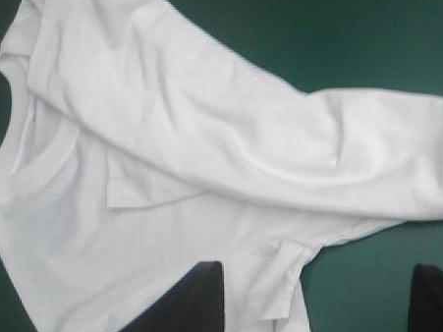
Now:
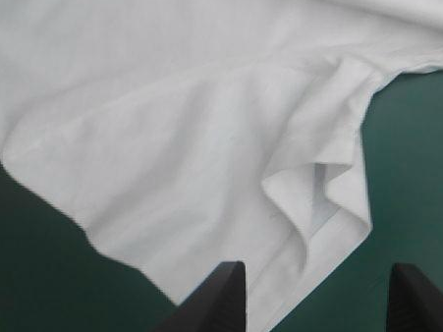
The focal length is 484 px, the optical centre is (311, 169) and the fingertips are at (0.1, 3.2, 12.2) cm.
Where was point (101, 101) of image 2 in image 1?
[121, 299]
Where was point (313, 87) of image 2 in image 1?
[265, 266]
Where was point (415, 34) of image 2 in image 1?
[329, 220]
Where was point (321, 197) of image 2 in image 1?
out of view
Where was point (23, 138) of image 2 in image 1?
out of view
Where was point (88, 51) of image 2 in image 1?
[113, 265]
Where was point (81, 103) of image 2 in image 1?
[107, 303]
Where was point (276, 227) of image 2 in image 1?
out of view
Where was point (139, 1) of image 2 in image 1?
[148, 225]
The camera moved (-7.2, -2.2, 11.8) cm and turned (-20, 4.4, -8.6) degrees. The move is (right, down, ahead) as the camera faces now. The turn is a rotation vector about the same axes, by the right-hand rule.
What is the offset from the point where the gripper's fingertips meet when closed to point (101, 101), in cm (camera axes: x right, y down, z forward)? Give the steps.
In image 1: (121, 299)
Lens distortion: small
Without the rotation = (121, 299) rotated by (20, -4.4, 8.6) degrees = (76, 96)
Shift in x = 76 - 101 = -25 px
Pixels from centre = 76 - 311 = -235 px
Depth = (focal length * move right - pixels from centre * move ahead) / shift = (484 * (-7.2) - (-235) * 11.8) / (-25) = (-3484.8 - (-2773)) / (-25) = -711.8 / (-25) = 28.5 cm
Right of the camera: about -12.2 cm
Down from the camera: about -3.9 cm
From the fingertips = (right, down, depth) - fingertips = (-12.2, -3.9, 28.5) - (0.1, 3.2, 12.2) = (-12.3, -7.1, 16.3) cm
Between the fingers? no
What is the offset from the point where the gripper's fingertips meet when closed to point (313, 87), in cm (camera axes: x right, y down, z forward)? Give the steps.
In image 1: (265, 266)
Lens distortion: small
Without the rotation = (265, 266) rotated by (20, -4.4, 8.6) degrees = (226, 85)
Shift in x = 226 - 313 = -87 px
Pixels from centre = 226 - 311 = -85 px
Depth = (focal length * move right - pixels from centre * move ahead) / shift = (484 * (-7.2) - (-85) * 11.8) / (-87) = (-3484.8 - (-1003)) / (-87) = -2481.8 / (-87) = 28.5 cm
Right of the camera = (x - centre x) * depth / focal length = (313 - 311) * 28.5 / 484 = 0.1 cm
Down from the camera = (y - centre y) * depth / focal length = (87 - 169) * 28.5 / 484 = -4.8 cm
From the fingertips = (right, down, depth) - fingertips = (0.1, -4.8, 28.5) - (0.1, 3.2, 12.2) = (0.0, -8.0, 16.3) cm
Between the fingers? no
